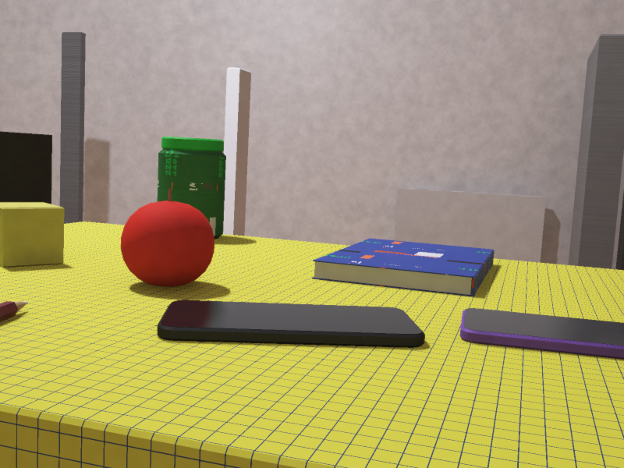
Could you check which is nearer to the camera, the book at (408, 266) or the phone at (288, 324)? phone
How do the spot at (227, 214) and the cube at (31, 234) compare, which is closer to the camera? cube at (31, 234)
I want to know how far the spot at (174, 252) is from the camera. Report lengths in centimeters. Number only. 52.5
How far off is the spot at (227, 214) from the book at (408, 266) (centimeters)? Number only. 161.5
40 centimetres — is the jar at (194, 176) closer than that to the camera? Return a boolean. False
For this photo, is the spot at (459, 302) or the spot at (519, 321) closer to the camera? spot at (519, 321)
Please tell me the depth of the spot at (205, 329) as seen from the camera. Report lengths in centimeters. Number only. 40.2
